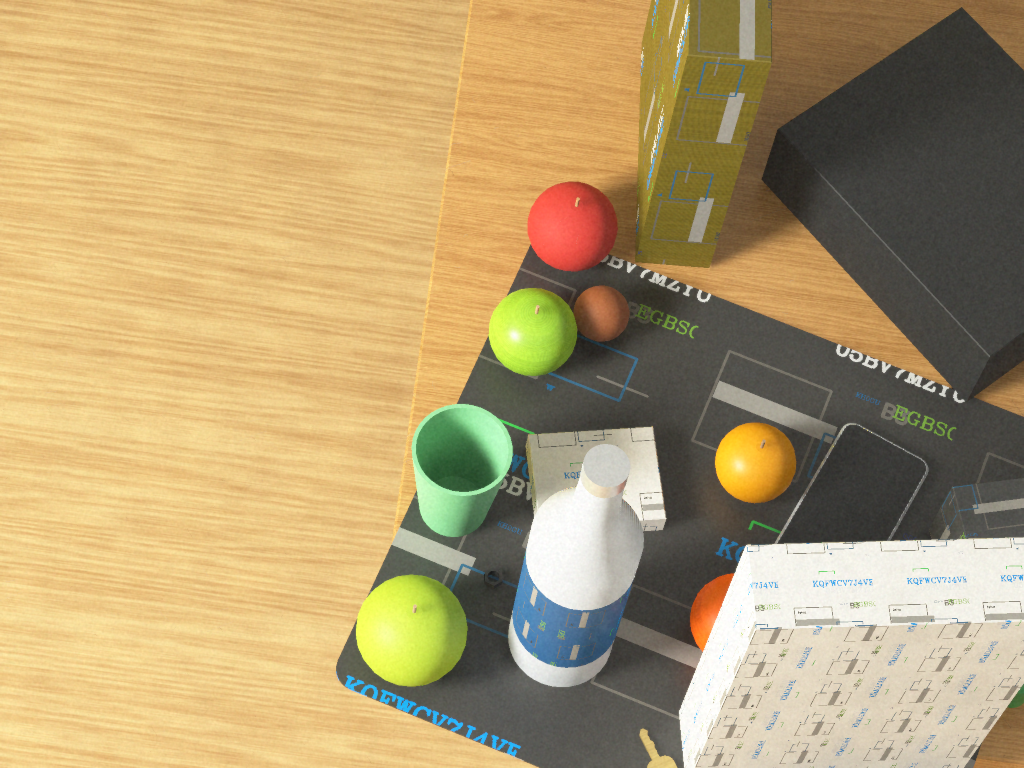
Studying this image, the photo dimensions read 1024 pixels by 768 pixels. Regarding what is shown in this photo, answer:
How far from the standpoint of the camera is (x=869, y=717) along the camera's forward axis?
73.63 inches

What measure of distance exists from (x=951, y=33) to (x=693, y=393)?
0.359m

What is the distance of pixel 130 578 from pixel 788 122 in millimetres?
1031

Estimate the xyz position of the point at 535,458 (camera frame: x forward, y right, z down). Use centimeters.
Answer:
(206.3, 1.7, 5.5)

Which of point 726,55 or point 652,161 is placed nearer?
point 726,55

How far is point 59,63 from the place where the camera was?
3143mm

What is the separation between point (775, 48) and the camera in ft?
7.450

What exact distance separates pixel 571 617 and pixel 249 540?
41.92 inches

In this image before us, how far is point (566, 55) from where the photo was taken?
2251 millimetres

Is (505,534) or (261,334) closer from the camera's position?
(505,534)

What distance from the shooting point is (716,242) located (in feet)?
7.011

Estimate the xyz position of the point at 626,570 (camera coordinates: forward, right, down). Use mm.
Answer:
(1845, 76, 124)

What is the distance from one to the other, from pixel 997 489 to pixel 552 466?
1.066 feet

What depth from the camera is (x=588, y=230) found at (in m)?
2.110

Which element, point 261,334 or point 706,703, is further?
point 261,334

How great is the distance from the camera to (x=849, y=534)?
207.2 cm

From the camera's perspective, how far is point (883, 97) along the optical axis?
216.3cm
